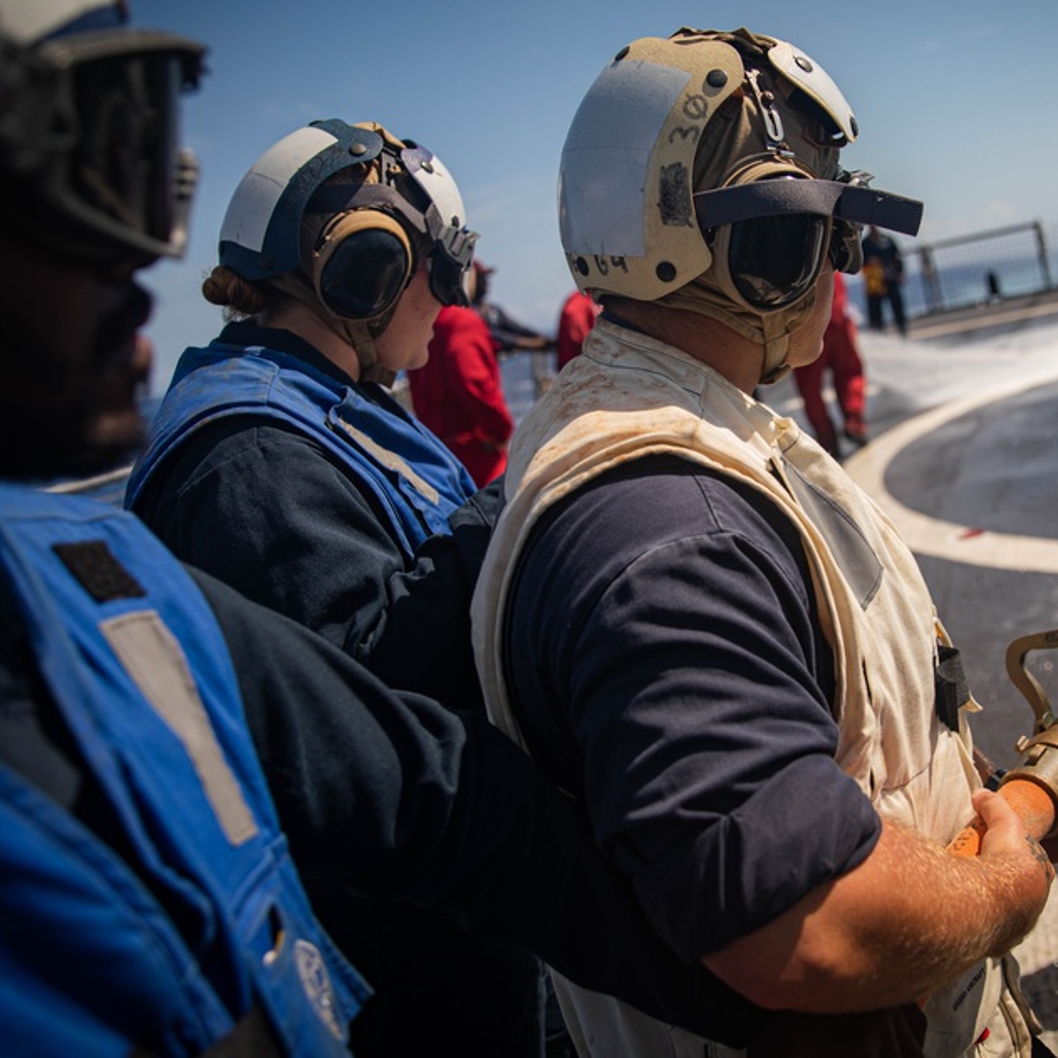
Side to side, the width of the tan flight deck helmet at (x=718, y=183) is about 24.4 centimetres.
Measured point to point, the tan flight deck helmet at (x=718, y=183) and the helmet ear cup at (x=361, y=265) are 51.7 centimetres apart.
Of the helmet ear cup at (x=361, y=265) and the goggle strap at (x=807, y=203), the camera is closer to the goggle strap.
